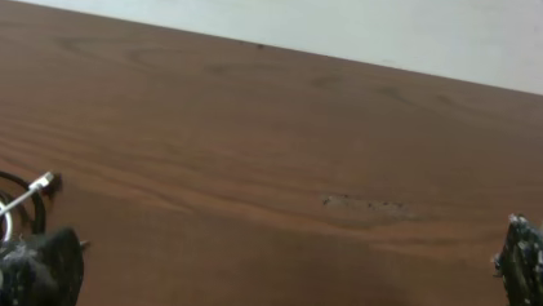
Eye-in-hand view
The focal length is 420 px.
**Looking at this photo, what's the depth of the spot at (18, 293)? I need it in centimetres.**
7.7 centimeters

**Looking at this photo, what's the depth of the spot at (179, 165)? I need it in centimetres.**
36.9 centimeters

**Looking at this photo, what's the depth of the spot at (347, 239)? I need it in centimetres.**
32.5 centimeters

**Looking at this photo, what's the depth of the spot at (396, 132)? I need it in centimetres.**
45.8 centimeters

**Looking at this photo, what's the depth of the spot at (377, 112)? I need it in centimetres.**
48.6 centimeters

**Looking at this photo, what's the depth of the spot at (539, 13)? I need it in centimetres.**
52.7 centimeters

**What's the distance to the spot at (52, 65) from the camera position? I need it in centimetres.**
48.1 centimeters

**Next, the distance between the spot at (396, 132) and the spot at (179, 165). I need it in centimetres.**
23.7 centimeters

